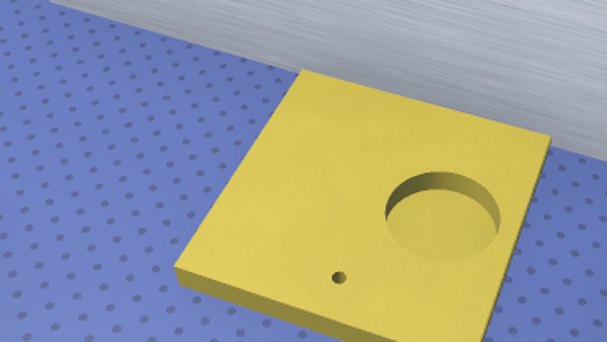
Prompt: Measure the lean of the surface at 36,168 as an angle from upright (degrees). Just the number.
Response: 90

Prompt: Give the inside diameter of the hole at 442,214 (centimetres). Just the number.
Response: 3.9

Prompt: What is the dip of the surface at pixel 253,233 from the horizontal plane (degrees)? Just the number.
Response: 0

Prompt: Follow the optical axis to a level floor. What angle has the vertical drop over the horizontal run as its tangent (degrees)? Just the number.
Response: 48

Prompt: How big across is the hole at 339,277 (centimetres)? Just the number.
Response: 0.5

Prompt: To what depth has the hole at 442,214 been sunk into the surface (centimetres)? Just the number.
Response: 1.0

